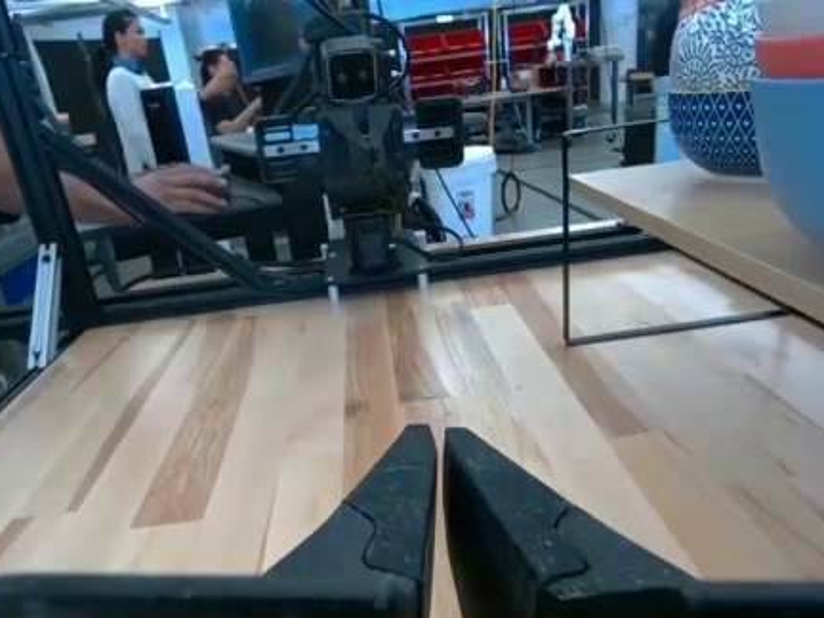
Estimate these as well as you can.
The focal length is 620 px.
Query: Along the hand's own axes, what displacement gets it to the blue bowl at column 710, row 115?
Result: Move 0.187 metres right, 0.057 metres up and 0.301 metres forward.
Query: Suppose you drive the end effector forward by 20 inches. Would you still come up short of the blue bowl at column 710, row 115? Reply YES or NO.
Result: NO
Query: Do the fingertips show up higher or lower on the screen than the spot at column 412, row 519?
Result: The fingertips are higher in the photo.
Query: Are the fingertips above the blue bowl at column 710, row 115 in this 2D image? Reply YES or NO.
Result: NO.
